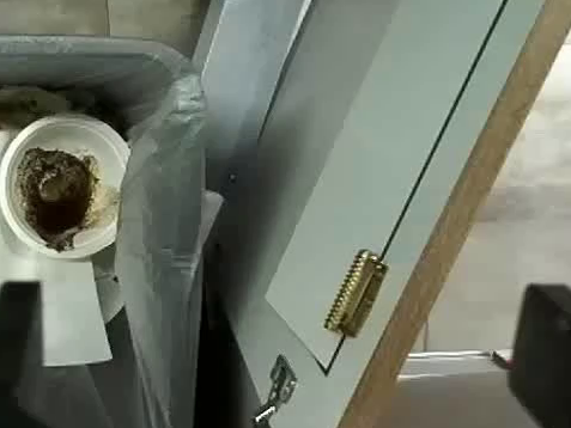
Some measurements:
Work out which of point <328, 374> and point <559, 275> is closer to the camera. Point <328, 374>.
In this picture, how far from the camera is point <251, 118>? 116.4 cm.
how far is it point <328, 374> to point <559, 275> 71.4 cm.
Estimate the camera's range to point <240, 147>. 115.4 cm.
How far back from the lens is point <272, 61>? 118.3 cm.
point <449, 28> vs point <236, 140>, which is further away Point <236, 140>.
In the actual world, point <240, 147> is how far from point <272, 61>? 12.5 cm.
